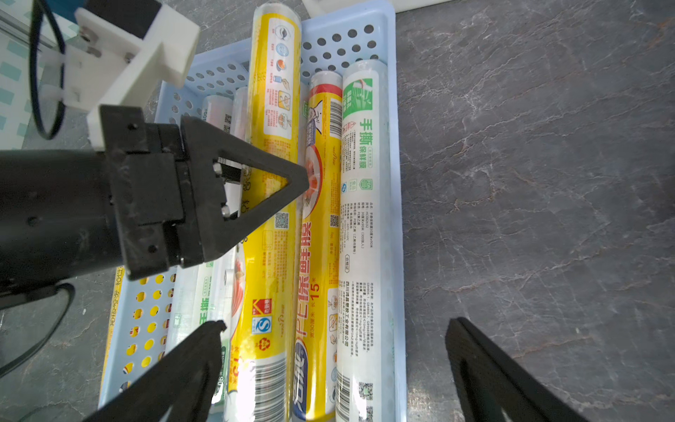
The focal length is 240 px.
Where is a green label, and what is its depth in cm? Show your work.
Location: (357, 95)
Edge pixels: (358, 80), (358, 111)
Span in pixels = 111 − 80 = 31 px
Actual span ≈ 2.9 cm
Distance from the camera = focal length × actual span ÷ span in pixels = 240 × 2.9 ÷ 31 = 22.5 cm
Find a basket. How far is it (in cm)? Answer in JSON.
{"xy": [350, 36], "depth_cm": 21.7}
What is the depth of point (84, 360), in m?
0.335
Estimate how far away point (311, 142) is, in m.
0.238
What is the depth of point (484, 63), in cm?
23.7
